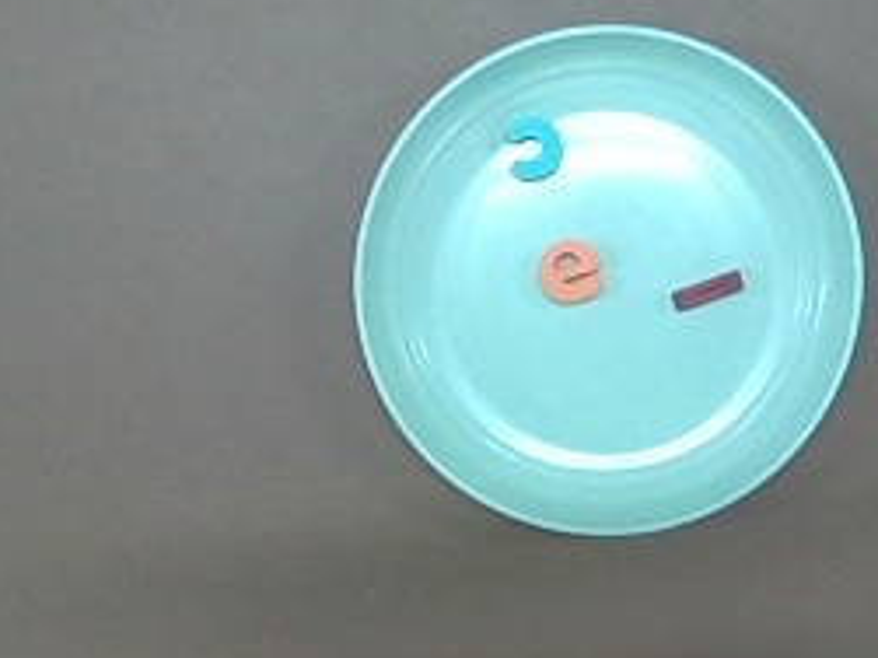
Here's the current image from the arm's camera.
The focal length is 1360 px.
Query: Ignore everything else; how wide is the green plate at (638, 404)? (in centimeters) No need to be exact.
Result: 20 cm
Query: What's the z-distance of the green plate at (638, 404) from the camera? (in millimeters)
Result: 551 mm
